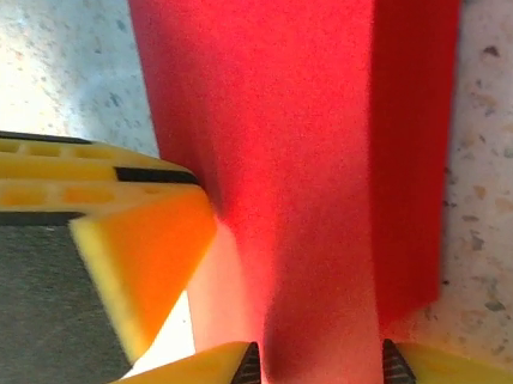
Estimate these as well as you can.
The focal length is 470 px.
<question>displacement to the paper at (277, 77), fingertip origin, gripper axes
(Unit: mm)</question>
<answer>9 mm left, 52 mm up and 23 mm forward to get there.</answer>
